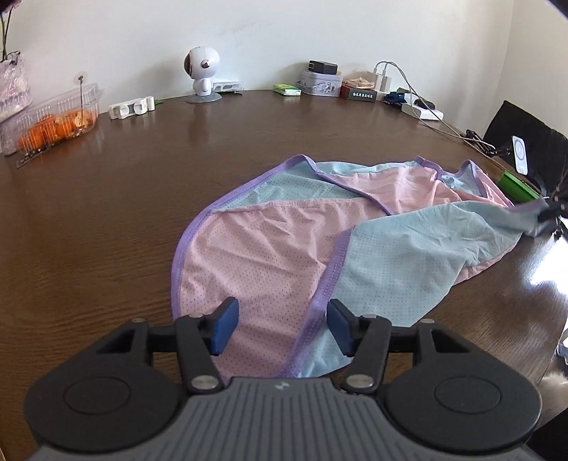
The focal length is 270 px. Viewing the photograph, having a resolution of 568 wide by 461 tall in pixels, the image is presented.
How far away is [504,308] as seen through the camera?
0.181 m

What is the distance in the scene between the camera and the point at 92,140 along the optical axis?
35.2cm

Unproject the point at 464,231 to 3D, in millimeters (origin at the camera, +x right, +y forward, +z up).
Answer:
(200, 246, 9)

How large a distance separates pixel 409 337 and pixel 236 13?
28.11 inches

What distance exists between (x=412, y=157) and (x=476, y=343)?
31.9 cm

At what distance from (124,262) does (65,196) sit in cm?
16.4

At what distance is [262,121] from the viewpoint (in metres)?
0.425

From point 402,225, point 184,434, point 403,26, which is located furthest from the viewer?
point 403,26

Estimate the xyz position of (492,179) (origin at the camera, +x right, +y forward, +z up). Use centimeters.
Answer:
(41.6, 39.8, 11.9)

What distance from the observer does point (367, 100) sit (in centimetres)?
65.5

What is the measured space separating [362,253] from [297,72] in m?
0.634

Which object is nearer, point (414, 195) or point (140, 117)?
point (414, 195)

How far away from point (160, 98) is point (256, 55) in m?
0.265

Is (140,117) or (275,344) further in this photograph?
(140,117)

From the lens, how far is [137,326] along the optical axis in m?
0.084

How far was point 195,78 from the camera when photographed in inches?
18.72

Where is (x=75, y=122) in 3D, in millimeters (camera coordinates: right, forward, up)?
(-408, 360, 230)

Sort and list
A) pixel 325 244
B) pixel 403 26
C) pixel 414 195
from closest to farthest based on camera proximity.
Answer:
pixel 325 244, pixel 414 195, pixel 403 26

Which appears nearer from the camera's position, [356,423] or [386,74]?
[356,423]

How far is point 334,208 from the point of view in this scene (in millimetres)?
248

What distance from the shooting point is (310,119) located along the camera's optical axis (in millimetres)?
456

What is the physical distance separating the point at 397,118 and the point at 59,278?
704mm

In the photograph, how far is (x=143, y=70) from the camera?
0.471 metres
